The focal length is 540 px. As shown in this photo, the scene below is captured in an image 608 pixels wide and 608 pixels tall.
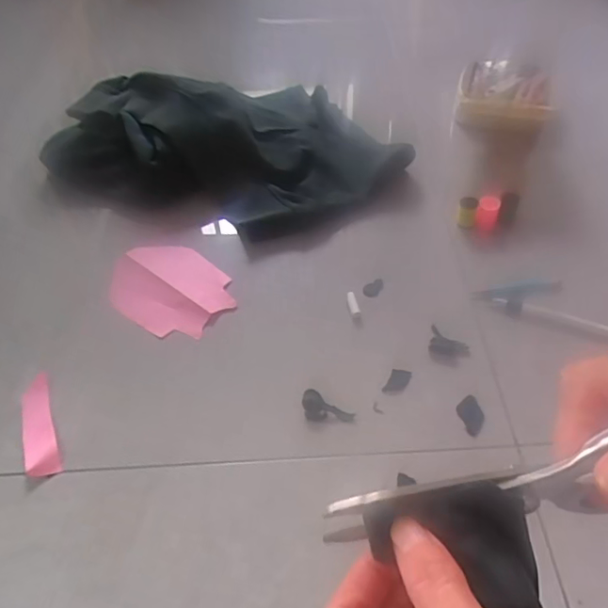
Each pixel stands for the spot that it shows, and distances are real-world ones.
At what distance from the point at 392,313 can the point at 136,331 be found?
256mm

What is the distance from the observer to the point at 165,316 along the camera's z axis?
0.547m

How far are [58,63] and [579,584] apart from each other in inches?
62.23

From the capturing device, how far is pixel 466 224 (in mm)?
609

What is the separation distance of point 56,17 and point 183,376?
1.226 meters

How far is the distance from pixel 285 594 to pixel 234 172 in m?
0.452

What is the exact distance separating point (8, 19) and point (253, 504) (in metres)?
1.460

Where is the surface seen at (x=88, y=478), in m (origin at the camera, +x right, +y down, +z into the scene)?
(-0.176, 0.143, 0.441)

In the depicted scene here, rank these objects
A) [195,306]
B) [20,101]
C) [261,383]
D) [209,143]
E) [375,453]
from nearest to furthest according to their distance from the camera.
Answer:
1. [375,453]
2. [261,383]
3. [195,306]
4. [209,143]
5. [20,101]

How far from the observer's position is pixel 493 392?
0.475m

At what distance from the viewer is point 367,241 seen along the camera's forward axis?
599 mm

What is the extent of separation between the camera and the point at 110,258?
62.4 centimetres

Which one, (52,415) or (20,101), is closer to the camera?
(52,415)

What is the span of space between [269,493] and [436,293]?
0.266 m

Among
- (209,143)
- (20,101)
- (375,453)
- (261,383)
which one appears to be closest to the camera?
(375,453)

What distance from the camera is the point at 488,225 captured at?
602 mm

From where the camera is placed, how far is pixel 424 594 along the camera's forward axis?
0.181 m

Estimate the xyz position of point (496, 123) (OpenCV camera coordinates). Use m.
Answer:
(0.252, -0.236, 0.707)

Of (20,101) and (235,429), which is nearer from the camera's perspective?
(235,429)

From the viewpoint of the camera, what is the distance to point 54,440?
462 millimetres

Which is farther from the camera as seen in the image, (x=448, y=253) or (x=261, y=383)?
(x=448, y=253)

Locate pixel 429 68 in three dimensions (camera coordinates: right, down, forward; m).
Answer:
(0.296, -0.556, 1.271)

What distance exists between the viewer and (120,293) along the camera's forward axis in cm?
56.2
